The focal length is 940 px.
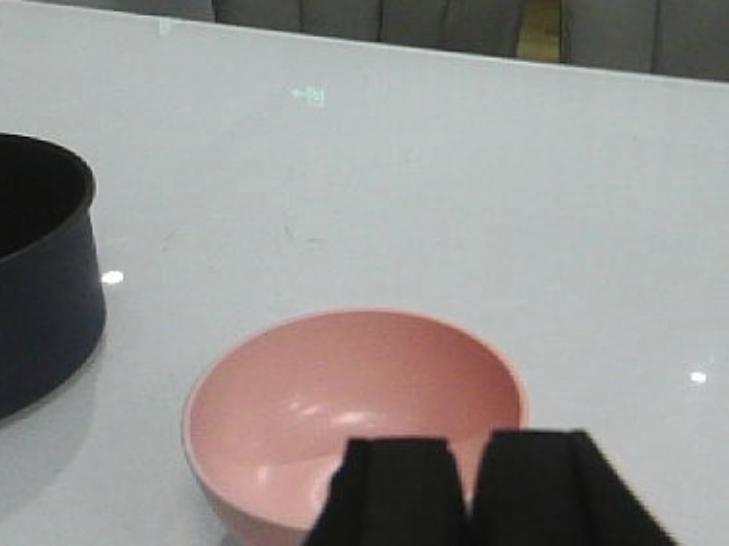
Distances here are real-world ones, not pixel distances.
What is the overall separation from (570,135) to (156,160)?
0.327 metres

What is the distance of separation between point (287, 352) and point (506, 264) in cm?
20.7

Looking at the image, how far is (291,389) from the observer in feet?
1.415

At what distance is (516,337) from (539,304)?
38 millimetres

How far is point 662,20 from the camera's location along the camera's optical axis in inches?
49.16

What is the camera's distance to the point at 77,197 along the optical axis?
515mm

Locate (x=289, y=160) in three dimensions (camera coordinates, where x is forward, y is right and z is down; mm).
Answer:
(724, -57, -86)

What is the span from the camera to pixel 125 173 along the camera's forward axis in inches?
27.75

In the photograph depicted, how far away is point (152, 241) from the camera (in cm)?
61.6

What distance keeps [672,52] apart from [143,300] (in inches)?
37.36

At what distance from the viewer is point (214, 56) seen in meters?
0.932

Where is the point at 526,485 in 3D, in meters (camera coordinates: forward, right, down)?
(0.097, 0.017, 0.022)

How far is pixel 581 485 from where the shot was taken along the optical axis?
0.097 meters

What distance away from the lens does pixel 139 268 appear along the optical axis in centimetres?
58.8

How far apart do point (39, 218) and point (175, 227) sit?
9.0 centimetres

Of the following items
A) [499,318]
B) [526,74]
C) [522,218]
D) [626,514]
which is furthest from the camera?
[526,74]

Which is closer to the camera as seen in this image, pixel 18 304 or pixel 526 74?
pixel 18 304

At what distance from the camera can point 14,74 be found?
88.7cm

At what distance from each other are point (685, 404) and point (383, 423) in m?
0.157

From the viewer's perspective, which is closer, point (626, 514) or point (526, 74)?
point (626, 514)

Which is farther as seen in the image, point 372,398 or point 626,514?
point 372,398

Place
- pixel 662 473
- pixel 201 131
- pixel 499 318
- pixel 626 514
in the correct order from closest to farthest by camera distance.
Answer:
pixel 626 514 < pixel 662 473 < pixel 499 318 < pixel 201 131

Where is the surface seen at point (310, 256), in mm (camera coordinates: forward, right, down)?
(599, -34, -10)
